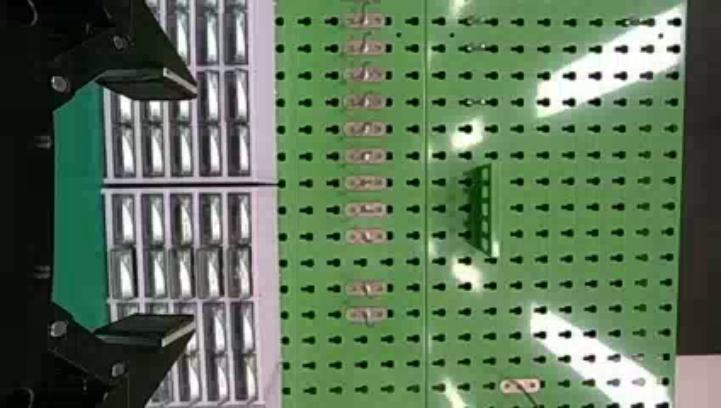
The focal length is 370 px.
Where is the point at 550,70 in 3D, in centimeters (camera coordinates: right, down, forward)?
(35.2, -25.8, 68.4)

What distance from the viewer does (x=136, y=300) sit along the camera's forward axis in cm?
53.4

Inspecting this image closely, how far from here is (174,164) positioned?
1.753 ft

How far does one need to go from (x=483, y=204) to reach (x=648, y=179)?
34.5 cm

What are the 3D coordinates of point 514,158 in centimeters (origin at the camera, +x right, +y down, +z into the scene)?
(28.7, -9.2, 69.1)

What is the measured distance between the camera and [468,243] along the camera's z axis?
0.697 meters

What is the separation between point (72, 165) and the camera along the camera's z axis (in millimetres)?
479

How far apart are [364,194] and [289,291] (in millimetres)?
231

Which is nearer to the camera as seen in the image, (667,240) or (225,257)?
(225,257)

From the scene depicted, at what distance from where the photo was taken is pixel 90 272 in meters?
0.505

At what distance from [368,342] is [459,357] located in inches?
7.07

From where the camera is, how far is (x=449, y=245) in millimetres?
696

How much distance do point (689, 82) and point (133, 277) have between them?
110.1 cm

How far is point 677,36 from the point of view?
0.685 m

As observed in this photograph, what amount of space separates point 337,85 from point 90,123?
0.390 m

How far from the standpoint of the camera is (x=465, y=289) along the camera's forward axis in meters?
0.700

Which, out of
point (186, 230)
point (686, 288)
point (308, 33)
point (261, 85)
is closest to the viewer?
point (186, 230)

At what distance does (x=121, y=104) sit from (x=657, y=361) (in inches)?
41.27

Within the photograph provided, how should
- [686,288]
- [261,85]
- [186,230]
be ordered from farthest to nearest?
1. [686,288]
2. [261,85]
3. [186,230]

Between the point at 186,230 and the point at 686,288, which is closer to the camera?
the point at 186,230

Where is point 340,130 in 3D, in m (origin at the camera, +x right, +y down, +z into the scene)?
(-0.039, -0.144, 0.682)

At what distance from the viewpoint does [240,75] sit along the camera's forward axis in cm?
52.1
